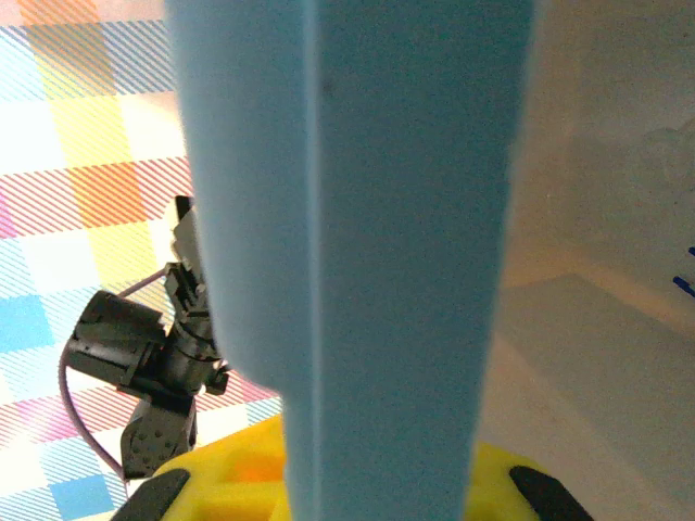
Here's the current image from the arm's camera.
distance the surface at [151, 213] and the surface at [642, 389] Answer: Roughly 61.1 centimetres in a straight line.
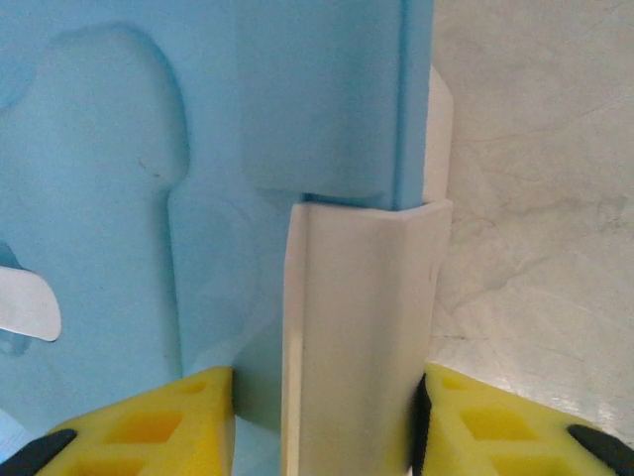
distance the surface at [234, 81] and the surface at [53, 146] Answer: Roughly 6.6 centimetres in a straight line.
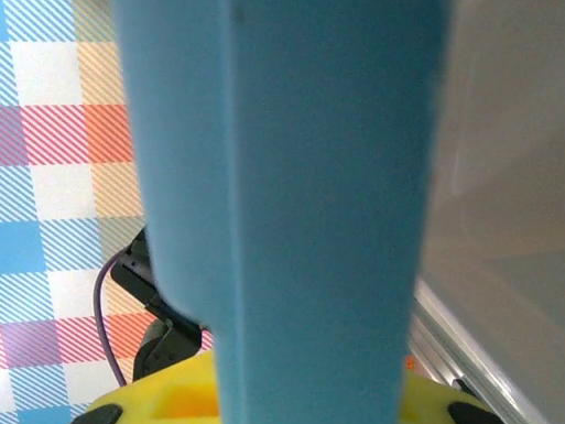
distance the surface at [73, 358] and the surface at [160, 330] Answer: Roughly 42.9 centimetres in a straight line.
